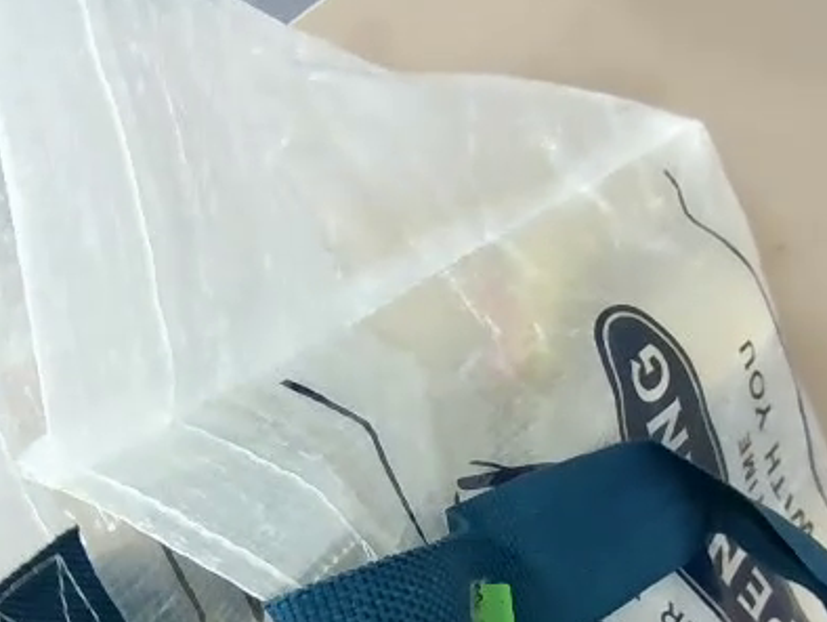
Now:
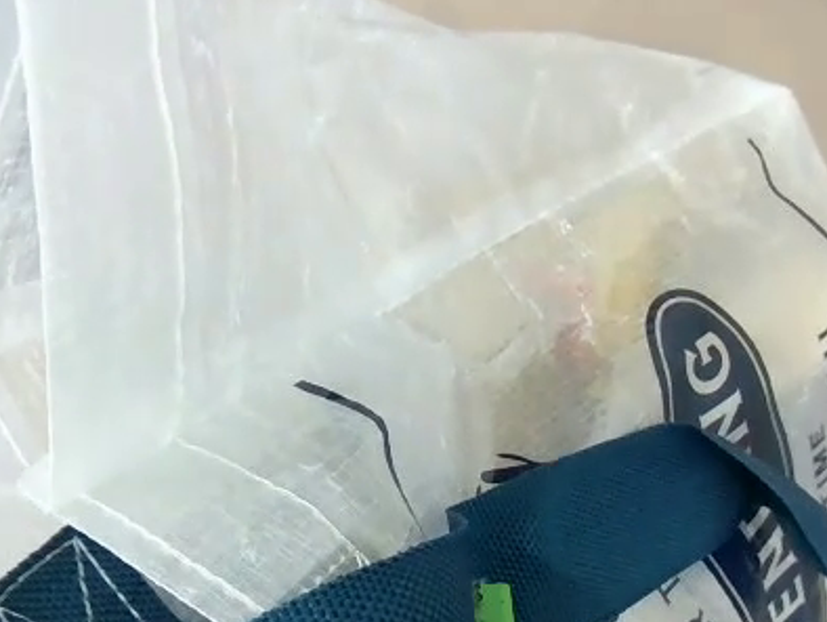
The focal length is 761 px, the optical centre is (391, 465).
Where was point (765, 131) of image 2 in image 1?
[679, 163]
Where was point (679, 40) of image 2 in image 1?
[598, 74]
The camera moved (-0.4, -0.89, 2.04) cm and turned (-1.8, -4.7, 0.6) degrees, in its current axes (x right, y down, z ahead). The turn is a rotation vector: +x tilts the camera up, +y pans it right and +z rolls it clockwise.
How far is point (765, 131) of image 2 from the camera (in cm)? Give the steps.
Match in image 1: (679, 163)
Lens distortion: too large to triangulate
Depth by eye ≈ 23.2 cm
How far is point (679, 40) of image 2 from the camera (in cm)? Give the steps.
Match in image 1: (598, 74)
Lens distortion: too large to triangulate
Depth by eye ≈ 26.2 cm
